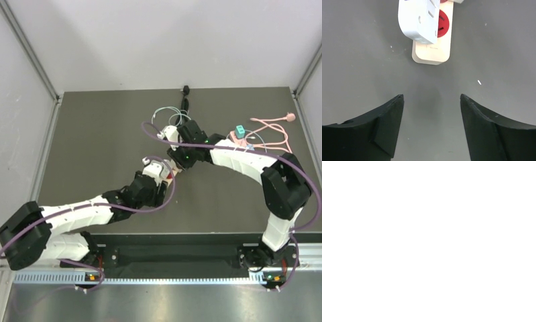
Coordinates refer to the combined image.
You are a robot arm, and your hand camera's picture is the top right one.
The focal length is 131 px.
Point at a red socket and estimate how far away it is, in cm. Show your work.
Position in the image: (443, 23)
Edges: (442, 36), (444, 13)
Apparent size = sqrt((444 - 442)**2 + (36 - 13)**2) = 23 px
True size ~ 2.7 cm
Distance = focal length * true size / apparent size = 131 * 2.7 / 23 = 15.4 cm
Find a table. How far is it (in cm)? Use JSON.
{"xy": [496, 50], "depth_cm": 20.1}
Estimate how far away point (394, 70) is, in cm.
19.2
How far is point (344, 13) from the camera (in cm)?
18.9
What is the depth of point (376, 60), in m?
0.191
